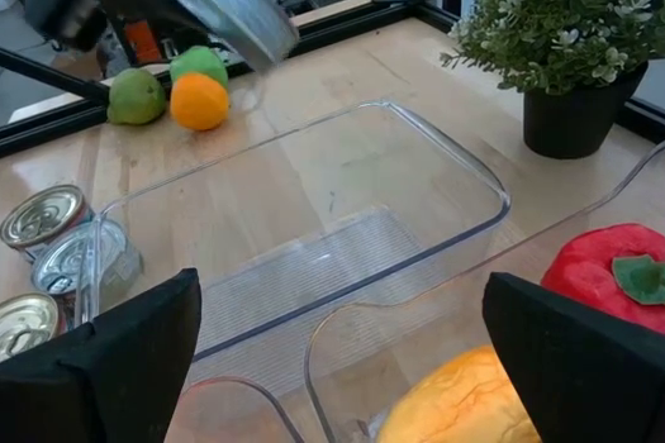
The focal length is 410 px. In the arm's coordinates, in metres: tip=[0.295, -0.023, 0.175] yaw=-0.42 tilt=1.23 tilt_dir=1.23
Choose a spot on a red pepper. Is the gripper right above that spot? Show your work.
Red pepper: at (621, 266)
Spot straight below the gripper: below the image
Offset right in the image ≈ 0.128 m
Offset up in the image ≈ 0.066 m
Image right, in the arm's axes = (cos(yaw), sin(yaw)) = (cos(-0.42), sin(-0.42)) = (0.913, -0.408)
Image up, in the arm's axes = (-sin(yaw), cos(yaw)) = (0.408, 0.913)
Move = offset right · image right + offset up · image up = 0.128 · (0.913, -0.408) + 0.066 · (0.408, 0.913) = (0.144, 0.008) m
New position = tip + move = (0.295, -0.023) + (0.144, 0.008) = (0.439, -0.015) m
Length of the move = √(0.144² + 0.008²) = 0.144 m
Lined up (within 0.02 m)? 0.144 ≥ 0.02, so no
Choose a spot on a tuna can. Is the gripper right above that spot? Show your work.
Tuna can: at (55, 209)
Spot straight below the gripper: below the image
Offset right in the image ≈ -0.291 m
Offset up in the image ≈ 0.246 m
Image right, in the arm's axes = (cos(yaw), sin(yaw)) = (cos(-0.42), sin(-0.42)) = (0.913, -0.408)
Image up, in the arm's axes = (-sin(yaw), cos(yaw)) = (0.408, 0.913)
Move = offset right · image right + offset up · image up = -0.291 · (0.913, -0.408) + 0.246 · (0.408, 0.913) = (-0.165, 0.343) m
New position = tip + move = (0.295, -0.023) + (-0.165, 0.343) = (0.130, 0.320) m
Length of the move = √((-0.165)² + 0.343²) = 0.381 m
Lined up (within 0.02 m)? 0.381 ≥ 0.02, so no
